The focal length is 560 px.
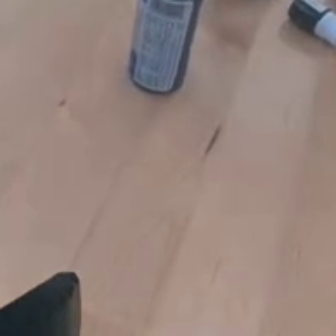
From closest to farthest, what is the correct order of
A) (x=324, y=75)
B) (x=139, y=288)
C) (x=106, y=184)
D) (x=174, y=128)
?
(x=139, y=288) < (x=106, y=184) < (x=174, y=128) < (x=324, y=75)

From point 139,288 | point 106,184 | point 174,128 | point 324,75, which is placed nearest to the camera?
point 139,288

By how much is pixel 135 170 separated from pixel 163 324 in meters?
0.087

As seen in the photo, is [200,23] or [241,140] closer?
[241,140]

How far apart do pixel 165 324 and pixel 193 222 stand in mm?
58

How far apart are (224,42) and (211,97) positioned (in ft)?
0.170

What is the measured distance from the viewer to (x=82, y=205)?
0.283 meters

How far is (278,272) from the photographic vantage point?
275 mm

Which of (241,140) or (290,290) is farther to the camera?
(241,140)

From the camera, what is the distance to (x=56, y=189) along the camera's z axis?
286 millimetres

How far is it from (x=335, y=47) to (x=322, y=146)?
9.0cm

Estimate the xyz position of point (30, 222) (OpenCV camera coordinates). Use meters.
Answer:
(-0.067, 0.027, 0.273)

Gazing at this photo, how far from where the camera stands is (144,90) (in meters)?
0.338

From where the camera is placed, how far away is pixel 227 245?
0.922 ft

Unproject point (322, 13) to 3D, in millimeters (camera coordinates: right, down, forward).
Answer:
(101, -100, 379)

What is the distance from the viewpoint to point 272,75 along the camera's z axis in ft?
1.188

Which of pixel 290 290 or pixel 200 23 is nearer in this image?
pixel 290 290

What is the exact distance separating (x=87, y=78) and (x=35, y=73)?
0.099 feet

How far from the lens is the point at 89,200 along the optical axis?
0.286m

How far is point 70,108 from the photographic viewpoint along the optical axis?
32.2 cm

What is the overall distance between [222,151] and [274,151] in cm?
3.1

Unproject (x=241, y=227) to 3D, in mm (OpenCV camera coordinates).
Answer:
(38, 31, 289)

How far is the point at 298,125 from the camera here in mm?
339
